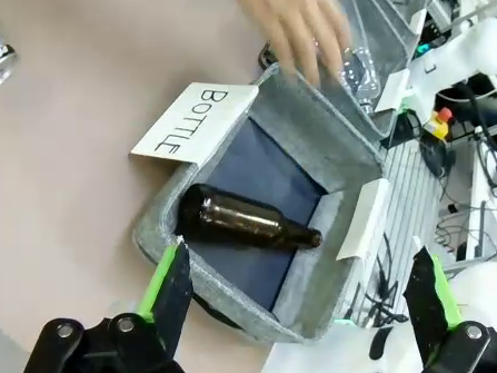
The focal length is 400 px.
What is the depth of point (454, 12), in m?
2.001
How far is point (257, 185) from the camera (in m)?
0.532
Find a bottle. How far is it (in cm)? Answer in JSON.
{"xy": [215, 214], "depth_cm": 41.3}
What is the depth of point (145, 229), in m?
0.375
